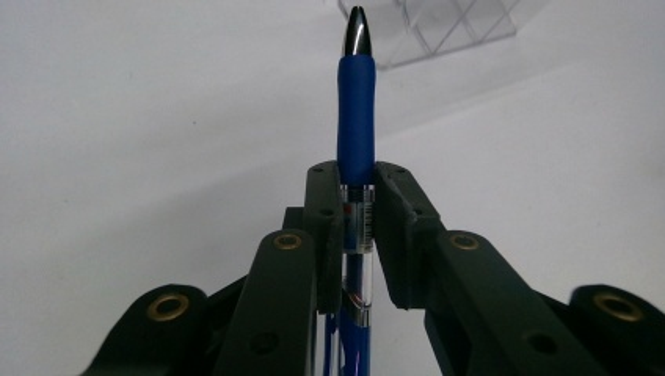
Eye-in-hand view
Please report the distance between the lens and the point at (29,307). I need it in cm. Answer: 13.1 cm
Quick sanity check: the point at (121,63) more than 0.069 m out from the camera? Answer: Yes
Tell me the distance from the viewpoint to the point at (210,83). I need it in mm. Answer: 178 mm
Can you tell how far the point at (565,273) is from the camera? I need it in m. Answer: 0.192 m
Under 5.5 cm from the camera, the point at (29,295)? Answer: No
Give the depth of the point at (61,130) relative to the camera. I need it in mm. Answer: 154 mm
